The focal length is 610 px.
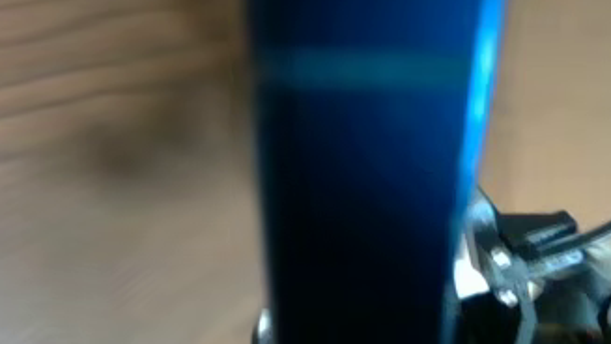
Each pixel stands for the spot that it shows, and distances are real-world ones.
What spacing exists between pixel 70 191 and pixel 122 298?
7.3cm

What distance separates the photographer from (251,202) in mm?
445

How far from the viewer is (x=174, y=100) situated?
376 mm

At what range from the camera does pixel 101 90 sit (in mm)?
333

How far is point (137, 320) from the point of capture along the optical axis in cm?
37.1

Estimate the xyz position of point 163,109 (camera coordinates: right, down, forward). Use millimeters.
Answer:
(-84, -38, 370)

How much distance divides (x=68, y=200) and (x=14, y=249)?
3.4 centimetres

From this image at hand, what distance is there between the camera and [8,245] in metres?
0.301

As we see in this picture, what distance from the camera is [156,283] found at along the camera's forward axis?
0.380m

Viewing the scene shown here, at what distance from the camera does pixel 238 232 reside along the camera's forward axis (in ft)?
1.434

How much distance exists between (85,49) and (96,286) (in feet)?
0.420

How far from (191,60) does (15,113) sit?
11.7 cm

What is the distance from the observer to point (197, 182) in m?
0.398

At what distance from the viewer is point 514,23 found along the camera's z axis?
0.880 metres

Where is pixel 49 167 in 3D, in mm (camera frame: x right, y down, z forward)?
(-127, -3, 313)

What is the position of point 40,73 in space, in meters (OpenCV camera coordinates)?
(-0.129, -0.048, 0.303)

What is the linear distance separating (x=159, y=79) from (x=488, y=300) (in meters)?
0.225

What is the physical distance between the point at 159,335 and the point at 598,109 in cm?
71.6
